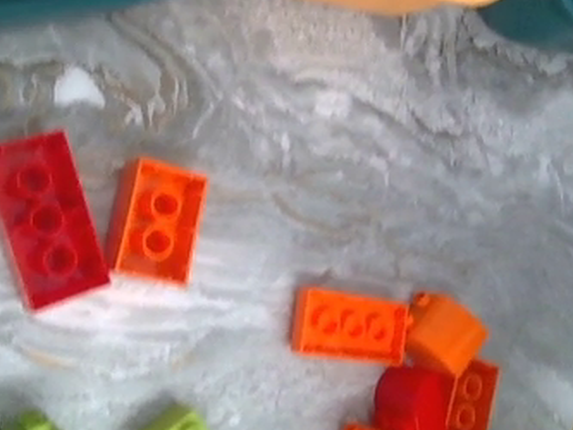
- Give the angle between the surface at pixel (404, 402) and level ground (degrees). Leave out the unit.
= 85
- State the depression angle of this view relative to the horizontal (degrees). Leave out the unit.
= 58
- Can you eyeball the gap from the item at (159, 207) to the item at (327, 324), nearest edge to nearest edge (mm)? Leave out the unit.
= 63
